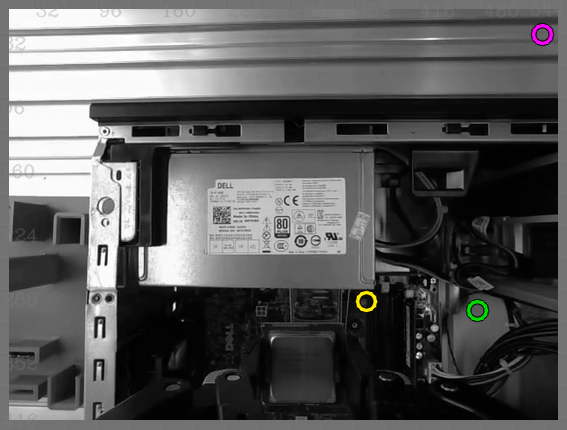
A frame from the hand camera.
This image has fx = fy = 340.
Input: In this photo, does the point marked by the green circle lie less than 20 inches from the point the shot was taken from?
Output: Yes.
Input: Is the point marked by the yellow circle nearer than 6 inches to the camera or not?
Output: No.
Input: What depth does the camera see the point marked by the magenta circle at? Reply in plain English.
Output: I'd say 13.6 inches.
